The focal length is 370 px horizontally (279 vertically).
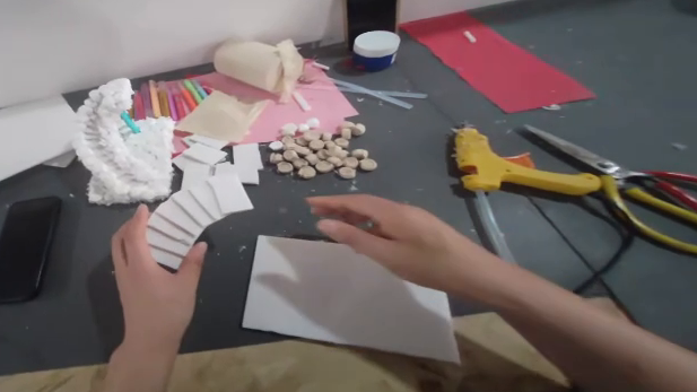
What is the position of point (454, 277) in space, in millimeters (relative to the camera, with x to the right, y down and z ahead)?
(63, 69, 313)

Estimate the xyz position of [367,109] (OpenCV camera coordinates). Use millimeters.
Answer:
(29, -159, 548)

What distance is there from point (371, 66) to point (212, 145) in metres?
0.30

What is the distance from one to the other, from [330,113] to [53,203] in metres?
0.43

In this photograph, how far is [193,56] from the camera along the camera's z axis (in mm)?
549

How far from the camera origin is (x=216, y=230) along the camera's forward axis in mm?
427

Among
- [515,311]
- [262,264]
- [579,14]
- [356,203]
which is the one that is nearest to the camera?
[515,311]

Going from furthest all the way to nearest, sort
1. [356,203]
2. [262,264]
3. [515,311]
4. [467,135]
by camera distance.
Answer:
1. [467,135]
2. [262,264]
3. [356,203]
4. [515,311]

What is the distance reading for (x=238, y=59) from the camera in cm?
50.1

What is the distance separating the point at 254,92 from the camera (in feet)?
1.78

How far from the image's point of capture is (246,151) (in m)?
0.48

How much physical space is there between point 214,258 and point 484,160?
32.8 centimetres

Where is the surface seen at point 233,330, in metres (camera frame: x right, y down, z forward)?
(-0.110, 0.173, 0.377)

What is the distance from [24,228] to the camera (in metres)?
0.38

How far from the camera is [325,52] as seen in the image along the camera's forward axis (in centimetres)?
60.9

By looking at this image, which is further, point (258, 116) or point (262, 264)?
point (258, 116)

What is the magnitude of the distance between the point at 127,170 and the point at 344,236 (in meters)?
0.28

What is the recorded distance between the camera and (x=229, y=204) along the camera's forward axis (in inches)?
14.08

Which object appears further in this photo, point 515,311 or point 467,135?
point 467,135

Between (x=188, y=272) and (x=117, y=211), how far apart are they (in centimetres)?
18.4

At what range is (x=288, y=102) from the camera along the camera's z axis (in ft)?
1.77

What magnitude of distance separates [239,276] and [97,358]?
173mm
